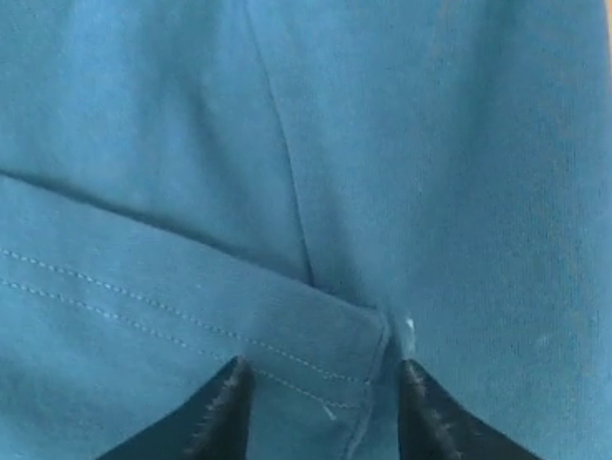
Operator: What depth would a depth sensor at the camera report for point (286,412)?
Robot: 14.7 cm.
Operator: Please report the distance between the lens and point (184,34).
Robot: 14.4 cm.
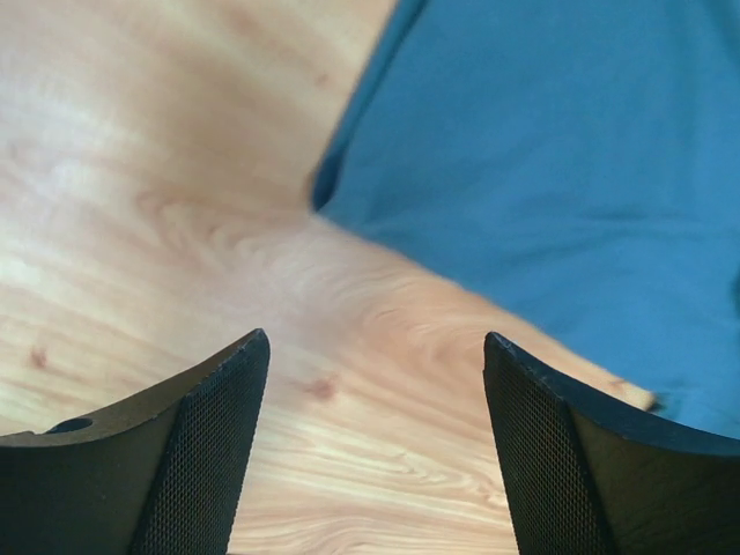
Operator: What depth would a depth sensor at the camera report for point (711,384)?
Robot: 43.7 cm.
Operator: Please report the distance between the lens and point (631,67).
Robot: 26.1 cm.
